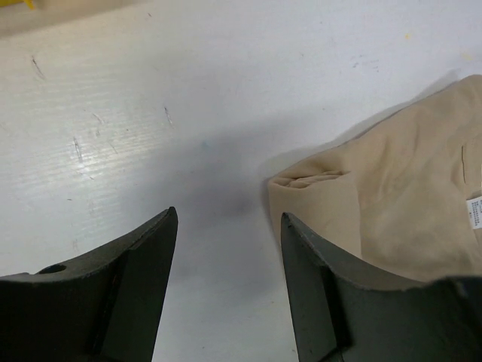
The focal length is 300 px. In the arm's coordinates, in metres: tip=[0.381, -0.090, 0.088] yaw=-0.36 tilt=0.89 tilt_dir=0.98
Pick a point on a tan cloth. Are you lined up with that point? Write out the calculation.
Tan cloth: at (384, 195)
Going straight down, the gripper lands at: (205, 203)
Offset right in the image ≈ 0.158 m
Offset up in the image ≈ 0.006 m
Image right, in the arm's axes = (cos(yaw), sin(yaw)) = (cos(-0.36), sin(-0.36)) = (0.936, -0.352)
Image up, in the arm's axes = (-sin(yaw), cos(yaw)) = (0.352, 0.936)
Move = offset right × image right + offset up × image up = 0.158 × (0.936, -0.352) + 0.006 × (0.352, 0.936) = (0.150, -0.050) m
Goal = tip + move = (0.381, -0.090) + (0.150, -0.050) = (0.531, -0.140) m
Distance to move = √(0.150² + (-0.050)²) = 0.158 m
Lined up (within 0.02 m)? 0.158 ≥ 0.02, so no
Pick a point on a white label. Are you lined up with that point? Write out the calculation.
White label: at (474, 205)
Going straight down, the gripper lands at: (205, 203)
Offset right in the image ≈ 0.267 m
Offset up in the image ≈ -0.005 m
Image right, in the arm's axes = (cos(yaw), sin(yaw)) = (cos(-0.36), sin(-0.36)) = (0.936, -0.352)
Image up, in the arm's axes = (-sin(yaw), cos(yaw)) = (0.352, 0.936)
Move = offset right × image right + offset up × image up = 0.267 × (0.936, -0.352) + (-0.005) × (0.352, 0.936) = (0.248, -0.099) m
Goal = tip + move = (0.381, -0.090) + (0.248, -0.099) = (0.629, -0.189) m
Distance to move = √(0.248² + (-0.099)²) = 0.267 m
Lined up (within 0.02 m)? 0.267 ≥ 0.02, so no
